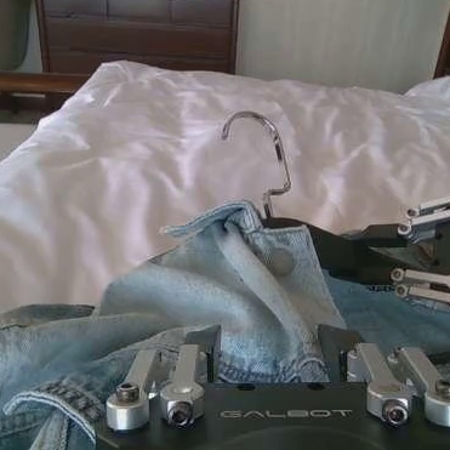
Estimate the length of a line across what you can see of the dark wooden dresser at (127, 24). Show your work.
Actual span ~ 112.9 cm
Endpoints: (39, 22), (237, 27)
Apparent span = sqrt((237 - 39)**2 + (27 - 22)**2) = 198 px
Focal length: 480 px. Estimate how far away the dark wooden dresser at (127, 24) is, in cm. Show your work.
Distance = focal length * actual span / apparent span = 480 * 112.9 / 198 = 273.7 cm
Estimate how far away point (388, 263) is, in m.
0.382
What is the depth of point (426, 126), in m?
1.140
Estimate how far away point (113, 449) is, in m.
0.114
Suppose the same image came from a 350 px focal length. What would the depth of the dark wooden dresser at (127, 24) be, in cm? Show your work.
Distance = focal length * actual span / apparent span = 350 * 112.9 / 198 = 199.6 cm
